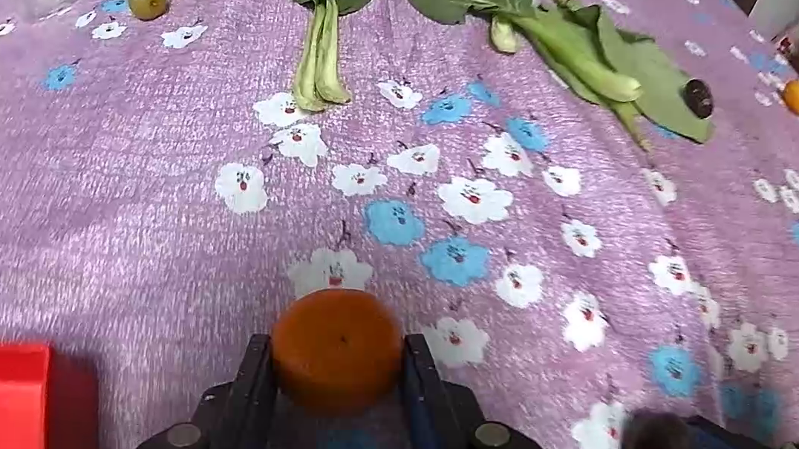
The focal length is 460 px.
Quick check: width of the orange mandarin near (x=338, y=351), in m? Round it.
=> about 0.03 metres
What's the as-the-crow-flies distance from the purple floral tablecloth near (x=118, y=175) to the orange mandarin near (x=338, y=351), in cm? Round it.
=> about 12 centimetres
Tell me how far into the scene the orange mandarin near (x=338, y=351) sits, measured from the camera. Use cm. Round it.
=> about 10 centimetres
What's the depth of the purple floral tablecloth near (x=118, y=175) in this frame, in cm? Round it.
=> about 17 centimetres
